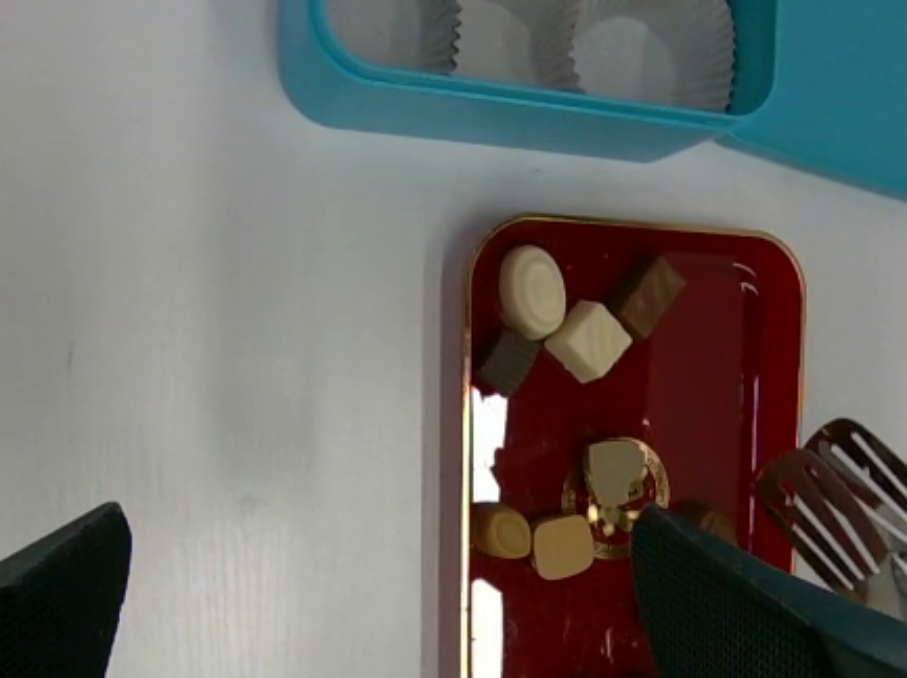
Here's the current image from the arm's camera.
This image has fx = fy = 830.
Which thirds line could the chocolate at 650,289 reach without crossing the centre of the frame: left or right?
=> Right
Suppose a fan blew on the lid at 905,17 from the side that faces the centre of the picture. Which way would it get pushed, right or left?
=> Right
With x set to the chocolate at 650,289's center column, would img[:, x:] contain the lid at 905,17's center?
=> Yes
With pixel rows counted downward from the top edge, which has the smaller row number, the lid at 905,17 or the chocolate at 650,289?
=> The lid
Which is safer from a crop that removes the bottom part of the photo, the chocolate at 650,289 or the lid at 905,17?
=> The lid
